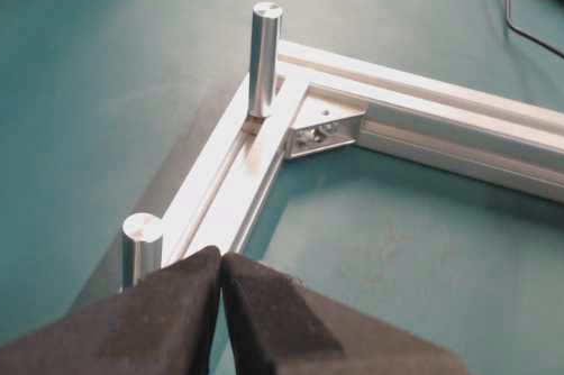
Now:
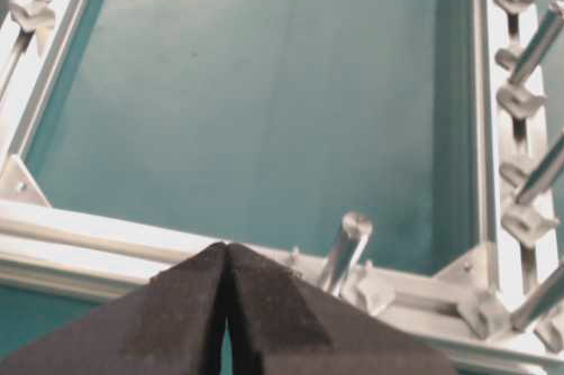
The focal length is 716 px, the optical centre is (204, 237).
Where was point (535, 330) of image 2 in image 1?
out of view
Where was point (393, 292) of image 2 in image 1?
out of view
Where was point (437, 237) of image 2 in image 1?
out of view
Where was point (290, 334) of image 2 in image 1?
on the gripper
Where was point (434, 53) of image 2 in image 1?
out of view
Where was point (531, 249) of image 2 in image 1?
out of view
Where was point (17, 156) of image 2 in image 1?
out of view
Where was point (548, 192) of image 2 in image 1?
out of view
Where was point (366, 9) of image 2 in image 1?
out of view
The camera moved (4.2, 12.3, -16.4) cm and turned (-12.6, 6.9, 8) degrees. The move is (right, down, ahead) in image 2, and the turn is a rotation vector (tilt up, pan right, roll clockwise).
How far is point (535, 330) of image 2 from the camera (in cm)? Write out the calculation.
Match in image 1: out of view, so can't triangulate
Depth ≈ 32.3 cm
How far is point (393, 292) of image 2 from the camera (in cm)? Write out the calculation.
Match in image 1: out of view, so can't triangulate
Depth ≈ 32.4 cm
